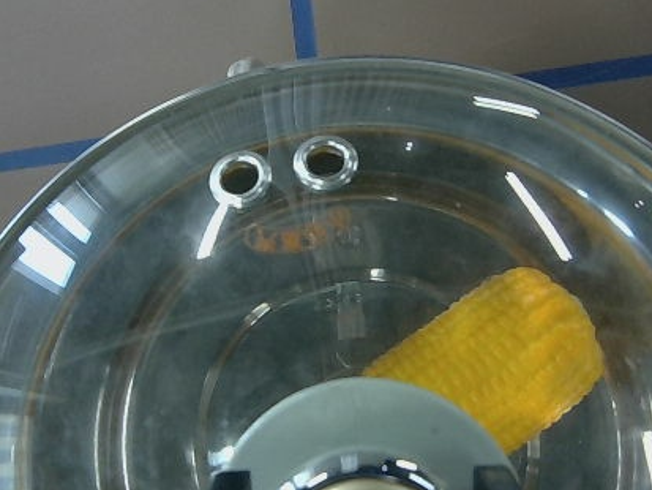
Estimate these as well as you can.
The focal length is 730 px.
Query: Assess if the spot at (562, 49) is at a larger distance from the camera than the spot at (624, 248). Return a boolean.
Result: true
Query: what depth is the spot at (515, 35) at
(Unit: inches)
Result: Around 13.3 in.
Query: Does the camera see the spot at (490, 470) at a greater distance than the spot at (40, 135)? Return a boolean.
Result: false
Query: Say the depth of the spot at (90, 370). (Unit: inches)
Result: 9.0 in or so.
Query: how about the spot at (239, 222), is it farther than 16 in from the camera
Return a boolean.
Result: false
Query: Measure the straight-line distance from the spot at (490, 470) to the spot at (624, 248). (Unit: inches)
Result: Around 4.1 in.
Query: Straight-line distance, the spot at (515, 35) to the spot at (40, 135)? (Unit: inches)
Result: Looks like 9.1 in.
